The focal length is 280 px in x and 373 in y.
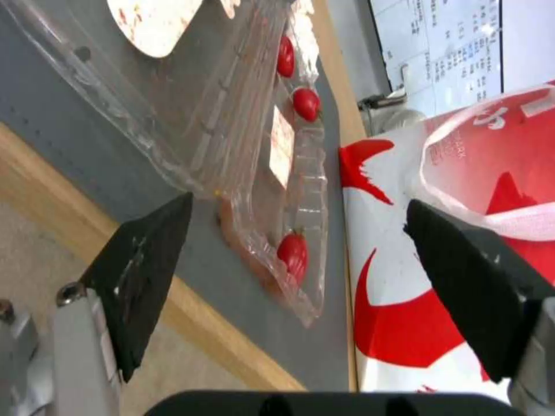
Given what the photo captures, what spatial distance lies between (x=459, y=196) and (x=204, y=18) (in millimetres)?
274

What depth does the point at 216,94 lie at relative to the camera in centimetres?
18.0

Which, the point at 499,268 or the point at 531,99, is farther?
the point at 531,99

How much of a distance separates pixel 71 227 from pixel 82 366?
6.0cm

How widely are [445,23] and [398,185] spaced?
108.23 inches

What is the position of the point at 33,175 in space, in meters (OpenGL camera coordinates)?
(-0.080, 0.008, -0.090)

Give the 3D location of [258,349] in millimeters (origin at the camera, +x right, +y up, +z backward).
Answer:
(-12, -64, -168)

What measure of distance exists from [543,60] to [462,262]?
133.85 inches

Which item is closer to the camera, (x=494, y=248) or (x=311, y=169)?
(x=494, y=248)

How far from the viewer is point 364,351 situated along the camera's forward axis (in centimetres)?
31.9

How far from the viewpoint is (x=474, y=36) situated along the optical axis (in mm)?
2451

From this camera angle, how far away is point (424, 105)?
2924 millimetres

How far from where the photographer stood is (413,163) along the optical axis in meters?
0.35

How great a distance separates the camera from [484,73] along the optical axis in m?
2.62

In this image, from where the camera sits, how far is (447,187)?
300 millimetres

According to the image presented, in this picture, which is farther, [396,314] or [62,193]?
[396,314]

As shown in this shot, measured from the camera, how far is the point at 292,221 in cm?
23.1

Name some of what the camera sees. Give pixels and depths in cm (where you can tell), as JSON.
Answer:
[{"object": "bag", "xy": [399, 260], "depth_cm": 31.6}, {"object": "tray", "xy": [255, 174]}]
